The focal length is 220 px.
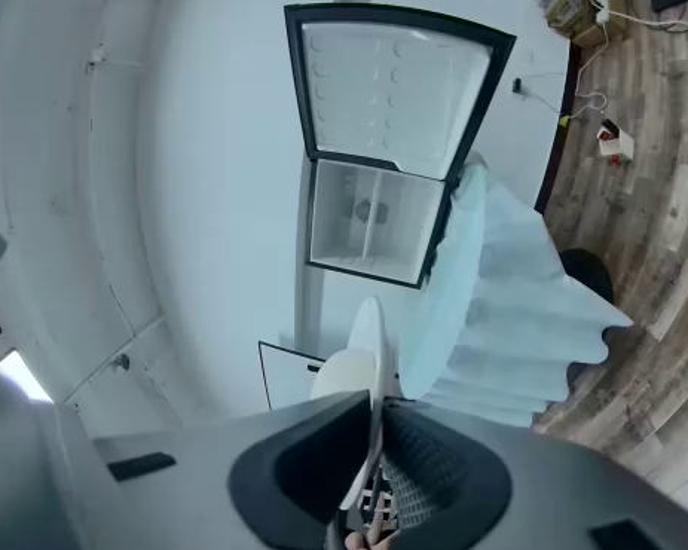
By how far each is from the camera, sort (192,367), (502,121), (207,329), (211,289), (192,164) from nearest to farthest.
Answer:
1. (502,121)
2. (192,164)
3. (211,289)
4. (207,329)
5. (192,367)

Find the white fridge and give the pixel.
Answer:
[369,225]

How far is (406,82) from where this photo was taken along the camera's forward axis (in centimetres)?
38.4

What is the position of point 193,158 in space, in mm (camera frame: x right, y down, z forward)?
(-993, -753, 1269)

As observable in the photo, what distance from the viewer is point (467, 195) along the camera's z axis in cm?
50.5

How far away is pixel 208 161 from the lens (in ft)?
4.109

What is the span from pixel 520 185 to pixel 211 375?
332.4cm

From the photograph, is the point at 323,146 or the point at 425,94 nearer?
the point at 425,94

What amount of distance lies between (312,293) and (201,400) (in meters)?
2.821

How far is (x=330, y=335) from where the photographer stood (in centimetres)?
176.3

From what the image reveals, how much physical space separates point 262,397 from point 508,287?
260.3 cm

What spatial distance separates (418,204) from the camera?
841mm

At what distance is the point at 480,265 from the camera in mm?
381

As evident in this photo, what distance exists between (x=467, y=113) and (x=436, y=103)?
0.238 ft

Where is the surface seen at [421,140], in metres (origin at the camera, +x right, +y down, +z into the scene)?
(0.185, -0.341, 0.496)

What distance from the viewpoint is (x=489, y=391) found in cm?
44.2

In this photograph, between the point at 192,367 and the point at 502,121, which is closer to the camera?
the point at 502,121

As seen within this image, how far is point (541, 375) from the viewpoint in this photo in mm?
393
